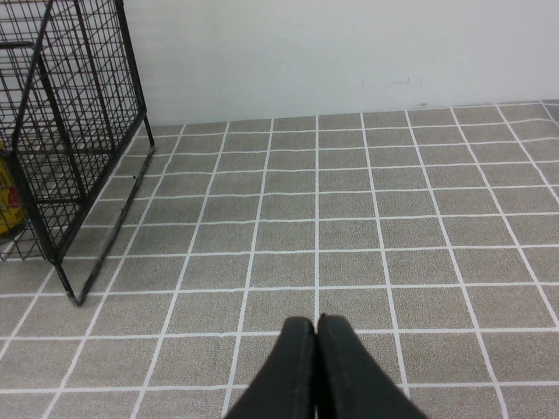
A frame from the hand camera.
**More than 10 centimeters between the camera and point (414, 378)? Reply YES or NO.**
YES

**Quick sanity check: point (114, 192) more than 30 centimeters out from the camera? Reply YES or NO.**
YES

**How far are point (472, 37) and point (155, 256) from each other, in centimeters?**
approx. 36.8 centimeters

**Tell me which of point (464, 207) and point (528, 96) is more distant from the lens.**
point (528, 96)

